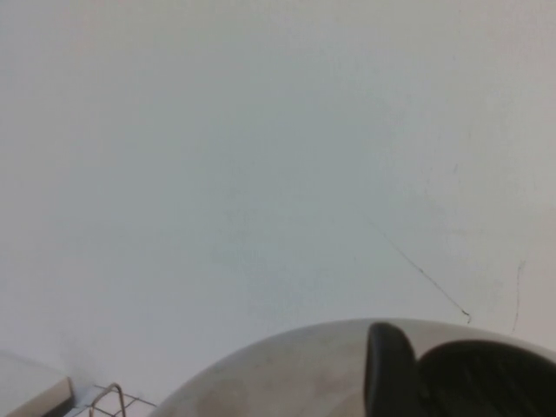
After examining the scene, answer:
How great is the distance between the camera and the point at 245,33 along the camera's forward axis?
1.578ft

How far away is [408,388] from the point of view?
0.088 meters

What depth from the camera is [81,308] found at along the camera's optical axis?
0.725 m

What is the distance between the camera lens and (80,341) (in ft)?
2.456

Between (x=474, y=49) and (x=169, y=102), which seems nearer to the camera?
(x=474, y=49)

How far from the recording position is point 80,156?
0.640 meters

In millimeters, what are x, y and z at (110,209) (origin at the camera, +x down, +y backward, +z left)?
(-12, -642, 201)

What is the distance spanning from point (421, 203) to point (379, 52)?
0.128m

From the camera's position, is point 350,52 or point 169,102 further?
point 169,102

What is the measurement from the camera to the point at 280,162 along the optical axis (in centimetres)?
50.3

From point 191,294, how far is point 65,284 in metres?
0.220

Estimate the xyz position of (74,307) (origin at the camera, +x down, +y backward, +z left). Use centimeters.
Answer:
(12.2, -73.2, 27.9)

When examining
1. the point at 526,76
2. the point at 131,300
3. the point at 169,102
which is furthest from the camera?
the point at 131,300

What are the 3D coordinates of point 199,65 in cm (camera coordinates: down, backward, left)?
(-15.1, -51.6, 7.5)

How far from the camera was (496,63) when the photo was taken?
38.5 cm

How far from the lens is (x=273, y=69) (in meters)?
0.478

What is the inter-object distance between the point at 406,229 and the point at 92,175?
386mm

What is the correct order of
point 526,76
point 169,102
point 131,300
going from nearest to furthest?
1. point 526,76
2. point 169,102
3. point 131,300

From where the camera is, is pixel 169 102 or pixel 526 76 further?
pixel 169 102

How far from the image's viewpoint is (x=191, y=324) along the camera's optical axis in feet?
2.055

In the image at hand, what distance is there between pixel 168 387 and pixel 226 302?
0.554 ft

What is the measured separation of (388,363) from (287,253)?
433mm

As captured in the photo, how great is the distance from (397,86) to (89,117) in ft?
1.196
